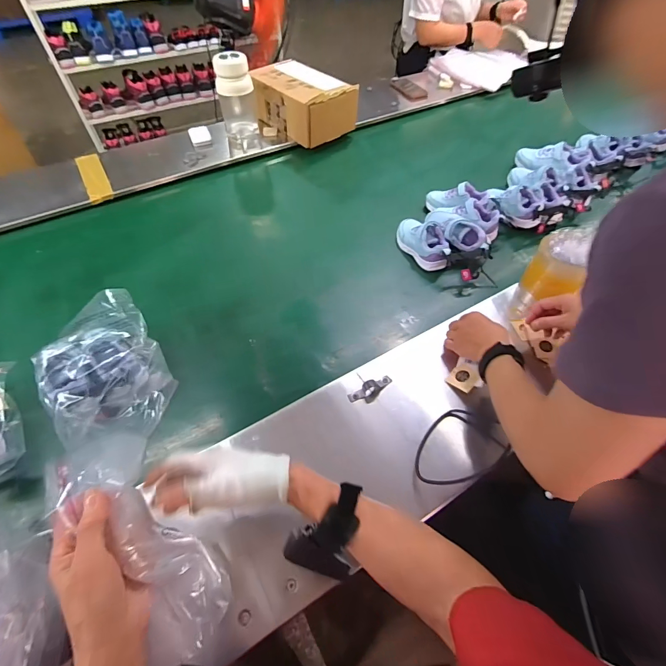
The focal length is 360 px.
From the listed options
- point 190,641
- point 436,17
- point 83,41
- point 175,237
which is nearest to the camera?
point 190,641

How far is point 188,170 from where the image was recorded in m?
1.023

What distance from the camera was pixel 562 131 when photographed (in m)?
1.114

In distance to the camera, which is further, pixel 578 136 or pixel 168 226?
pixel 578 136

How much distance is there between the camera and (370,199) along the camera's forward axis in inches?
38.46

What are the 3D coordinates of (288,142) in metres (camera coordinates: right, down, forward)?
(-0.135, -0.575, 1.090)

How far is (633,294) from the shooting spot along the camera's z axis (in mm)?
211

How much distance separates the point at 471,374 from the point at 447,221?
1.176 feet

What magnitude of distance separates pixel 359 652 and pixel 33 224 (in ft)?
3.593

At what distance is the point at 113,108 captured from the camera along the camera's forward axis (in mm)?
1895

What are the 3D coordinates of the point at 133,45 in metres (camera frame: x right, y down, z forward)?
(-0.962, -1.384, 1.738)

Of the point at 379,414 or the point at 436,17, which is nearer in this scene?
the point at 379,414

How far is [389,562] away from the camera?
14.50 inches

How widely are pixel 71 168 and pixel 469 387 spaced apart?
1149 millimetres

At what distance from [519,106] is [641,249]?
132.5 cm

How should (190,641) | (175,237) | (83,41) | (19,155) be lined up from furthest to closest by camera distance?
(19,155)
(83,41)
(175,237)
(190,641)

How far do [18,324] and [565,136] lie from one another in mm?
1508

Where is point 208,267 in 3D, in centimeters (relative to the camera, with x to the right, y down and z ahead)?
(-28.8, -15.1, 83.4)

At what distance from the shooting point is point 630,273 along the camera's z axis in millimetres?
211

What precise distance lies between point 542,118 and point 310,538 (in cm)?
138.5

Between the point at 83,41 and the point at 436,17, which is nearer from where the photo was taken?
the point at 436,17

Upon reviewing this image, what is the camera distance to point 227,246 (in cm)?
87.8

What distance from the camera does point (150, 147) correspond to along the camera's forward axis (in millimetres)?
1024
